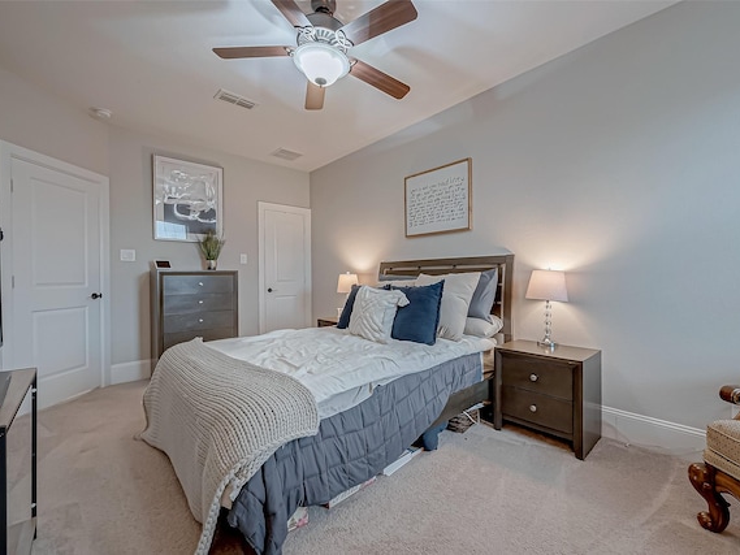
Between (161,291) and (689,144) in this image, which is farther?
(161,291)

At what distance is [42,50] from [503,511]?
404 centimetres

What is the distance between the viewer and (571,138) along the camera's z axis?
2474 millimetres

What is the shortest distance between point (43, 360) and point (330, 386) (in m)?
2.99

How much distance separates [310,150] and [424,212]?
1791 millimetres

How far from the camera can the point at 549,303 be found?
2.60 meters

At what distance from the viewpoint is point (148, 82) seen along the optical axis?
2.83 meters

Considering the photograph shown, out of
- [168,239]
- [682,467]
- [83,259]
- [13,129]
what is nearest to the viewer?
[682,467]

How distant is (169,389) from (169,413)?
13 cm

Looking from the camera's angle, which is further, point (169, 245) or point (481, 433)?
point (169, 245)

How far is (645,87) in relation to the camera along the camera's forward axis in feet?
7.01

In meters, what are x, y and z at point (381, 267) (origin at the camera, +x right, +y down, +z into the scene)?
(0.14, -0.12, 3.95)

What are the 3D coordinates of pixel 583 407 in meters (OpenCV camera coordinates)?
(1.29, 0.78, 2.04)

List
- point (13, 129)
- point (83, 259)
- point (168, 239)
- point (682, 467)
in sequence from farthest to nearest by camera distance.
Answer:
point (168, 239) > point (83, 259) > point (13, 129) > point (682, 467)

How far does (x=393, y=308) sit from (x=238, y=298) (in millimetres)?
2674

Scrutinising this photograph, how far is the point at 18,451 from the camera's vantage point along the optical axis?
2.26 meters

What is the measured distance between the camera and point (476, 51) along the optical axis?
242 centimetres

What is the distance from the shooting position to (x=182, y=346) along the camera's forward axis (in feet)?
7.53

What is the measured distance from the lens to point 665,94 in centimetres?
206

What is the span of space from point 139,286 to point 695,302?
478 centimetres

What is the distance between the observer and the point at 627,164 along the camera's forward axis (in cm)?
222

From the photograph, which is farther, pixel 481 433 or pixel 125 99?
pixel 125 99

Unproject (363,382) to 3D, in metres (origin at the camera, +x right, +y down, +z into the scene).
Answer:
(-0.03, 0.52, 1.71)
